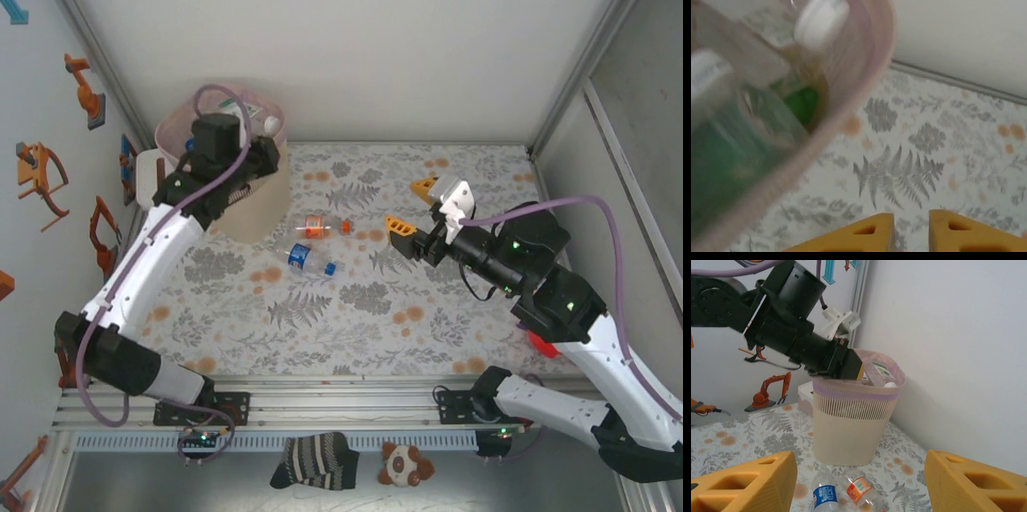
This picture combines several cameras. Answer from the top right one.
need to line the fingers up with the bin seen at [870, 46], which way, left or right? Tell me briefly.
With respect to the fingers, the bin seen at [870, 46] is located on the left.

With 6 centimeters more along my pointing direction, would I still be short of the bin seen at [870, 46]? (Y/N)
Y

